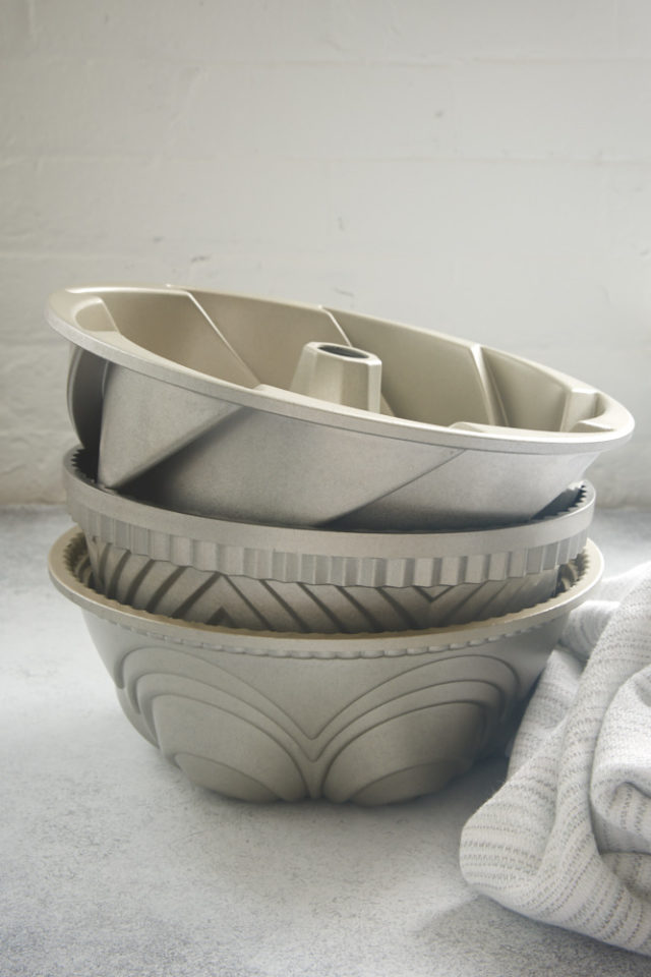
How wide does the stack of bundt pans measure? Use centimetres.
Roughly 25.3 cm.
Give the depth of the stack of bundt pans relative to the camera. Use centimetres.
Approximately 73.6 cm.
